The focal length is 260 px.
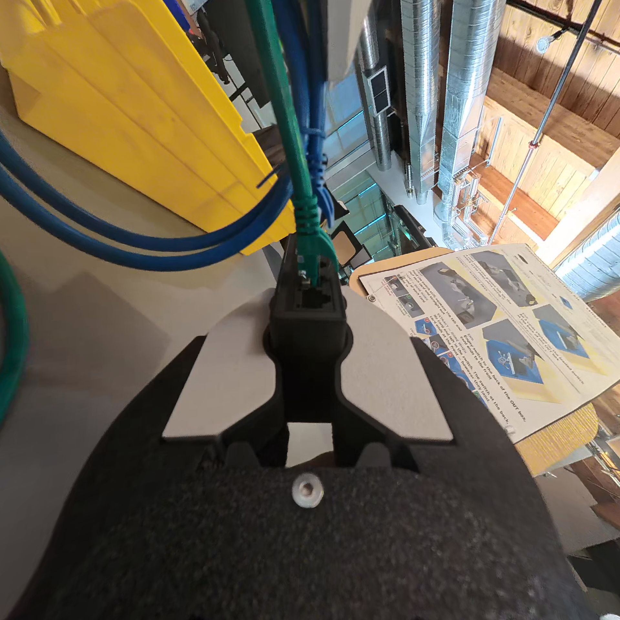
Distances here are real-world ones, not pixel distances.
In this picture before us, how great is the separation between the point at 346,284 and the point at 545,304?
2.886m

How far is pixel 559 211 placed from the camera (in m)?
3.365

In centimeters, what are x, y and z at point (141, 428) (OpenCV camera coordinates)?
(-4.1, 2.9, 6.3)

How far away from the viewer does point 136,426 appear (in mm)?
64

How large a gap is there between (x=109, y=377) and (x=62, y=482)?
0.046 m

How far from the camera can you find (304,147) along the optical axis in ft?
0.290

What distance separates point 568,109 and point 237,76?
418.8 centimetres

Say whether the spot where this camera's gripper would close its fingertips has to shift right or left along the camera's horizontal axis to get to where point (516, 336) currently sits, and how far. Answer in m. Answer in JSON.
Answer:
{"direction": "right", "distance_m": 0.310}

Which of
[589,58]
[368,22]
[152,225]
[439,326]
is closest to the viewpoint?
[152,225]

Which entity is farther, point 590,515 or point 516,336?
point 590,515

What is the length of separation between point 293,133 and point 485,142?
205.68 inches

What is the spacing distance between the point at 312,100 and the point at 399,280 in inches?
14.70

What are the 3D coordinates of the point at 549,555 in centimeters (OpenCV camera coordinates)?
(4.1, 4.2, 4.5)

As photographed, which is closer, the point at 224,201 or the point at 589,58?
the point at 224,201

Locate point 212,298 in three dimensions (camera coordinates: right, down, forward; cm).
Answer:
(-9.6, -1.1, 25.7)

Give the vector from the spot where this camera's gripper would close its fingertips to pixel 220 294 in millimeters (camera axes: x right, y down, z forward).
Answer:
(-93, -6, 129)

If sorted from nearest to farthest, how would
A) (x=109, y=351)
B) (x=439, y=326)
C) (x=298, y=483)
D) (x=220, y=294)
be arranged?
(x=298, y=483)
(x=109, y=351)
(x=220, y=294)
(x=439, y=326)

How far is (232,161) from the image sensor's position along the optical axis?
240mm

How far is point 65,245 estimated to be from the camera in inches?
5.74

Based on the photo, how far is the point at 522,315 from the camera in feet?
1.371

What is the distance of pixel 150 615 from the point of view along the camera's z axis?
3.6 centimetres

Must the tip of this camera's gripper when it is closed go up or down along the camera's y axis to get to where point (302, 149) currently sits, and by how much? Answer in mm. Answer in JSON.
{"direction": "up", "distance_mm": 37}

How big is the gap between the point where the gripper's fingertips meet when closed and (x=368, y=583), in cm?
11.6

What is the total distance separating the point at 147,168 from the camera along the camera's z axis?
8.59 inches

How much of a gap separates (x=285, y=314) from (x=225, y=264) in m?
0.271

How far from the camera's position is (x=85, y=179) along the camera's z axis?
187 mm

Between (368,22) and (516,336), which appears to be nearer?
(516,336)
